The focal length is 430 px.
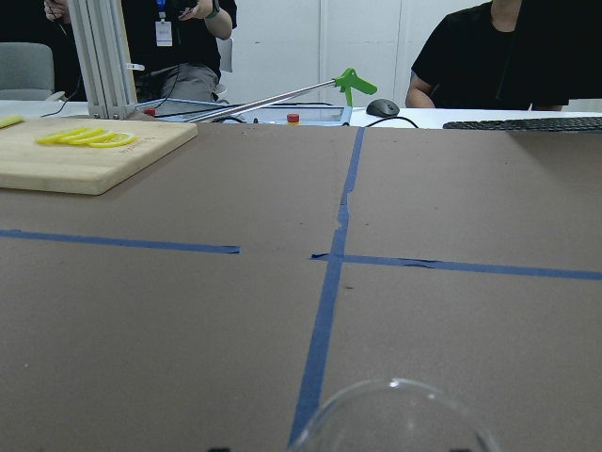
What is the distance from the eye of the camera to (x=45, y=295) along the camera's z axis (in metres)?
0.276

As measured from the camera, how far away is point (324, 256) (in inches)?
12.52

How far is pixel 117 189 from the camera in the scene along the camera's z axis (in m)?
0.441

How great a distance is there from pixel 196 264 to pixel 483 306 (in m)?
0.192

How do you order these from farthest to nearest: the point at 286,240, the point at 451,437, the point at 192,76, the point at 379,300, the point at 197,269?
the point at 192,76, the point at 286,240, the point at 197,269, the point at 379,300, the point at 451,437

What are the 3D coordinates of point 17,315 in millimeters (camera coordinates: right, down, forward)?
(-169, 54, 257)

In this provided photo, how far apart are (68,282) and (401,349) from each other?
0.218 metres

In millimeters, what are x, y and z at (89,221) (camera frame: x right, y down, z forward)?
(-182, -2, 373)

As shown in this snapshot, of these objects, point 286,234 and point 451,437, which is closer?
point 451,437

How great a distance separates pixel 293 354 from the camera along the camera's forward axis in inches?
8.93

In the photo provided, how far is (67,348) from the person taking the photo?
23.1 cm

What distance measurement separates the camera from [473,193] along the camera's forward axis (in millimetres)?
425

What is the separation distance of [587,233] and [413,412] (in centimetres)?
25.1

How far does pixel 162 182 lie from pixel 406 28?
2.231 m

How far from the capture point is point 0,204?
0.407 m

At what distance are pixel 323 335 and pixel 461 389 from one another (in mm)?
74

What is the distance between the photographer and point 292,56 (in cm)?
246.8

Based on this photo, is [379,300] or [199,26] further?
[199,26]

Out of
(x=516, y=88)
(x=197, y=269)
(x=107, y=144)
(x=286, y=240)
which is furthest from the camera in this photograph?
(x=516, y=88)

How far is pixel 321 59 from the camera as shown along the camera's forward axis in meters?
2.452

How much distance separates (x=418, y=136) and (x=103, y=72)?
48.2 cm

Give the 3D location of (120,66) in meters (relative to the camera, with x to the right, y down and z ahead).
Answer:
(-0.278, -0.242, 0.666)

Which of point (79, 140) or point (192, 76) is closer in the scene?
point (79, 140)
